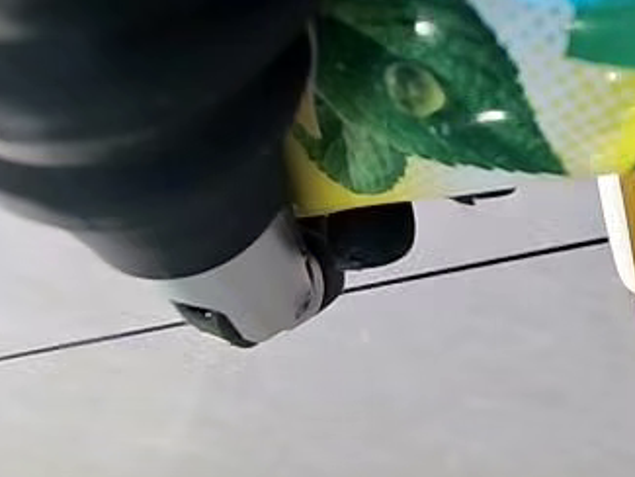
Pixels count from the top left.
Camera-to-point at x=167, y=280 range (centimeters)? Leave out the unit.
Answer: 8.4
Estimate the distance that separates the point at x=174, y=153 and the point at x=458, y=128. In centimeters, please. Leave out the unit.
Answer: 3.4
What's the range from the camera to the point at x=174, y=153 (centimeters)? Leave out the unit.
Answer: 7.2
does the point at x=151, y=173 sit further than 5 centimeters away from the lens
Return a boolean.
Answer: True
